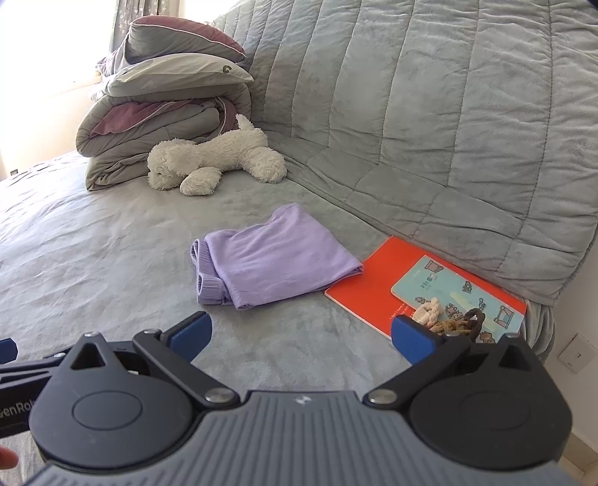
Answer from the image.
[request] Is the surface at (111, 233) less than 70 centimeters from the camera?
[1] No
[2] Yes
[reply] 2
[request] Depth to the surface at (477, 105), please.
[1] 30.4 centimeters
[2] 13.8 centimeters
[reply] 1
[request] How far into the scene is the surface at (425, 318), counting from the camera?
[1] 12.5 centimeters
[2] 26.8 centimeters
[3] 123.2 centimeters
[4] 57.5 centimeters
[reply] 2
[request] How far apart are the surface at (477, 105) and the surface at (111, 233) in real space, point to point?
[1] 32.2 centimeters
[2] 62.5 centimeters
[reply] 2
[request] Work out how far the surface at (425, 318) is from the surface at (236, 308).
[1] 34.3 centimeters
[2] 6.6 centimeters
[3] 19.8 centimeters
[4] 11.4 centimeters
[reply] 3
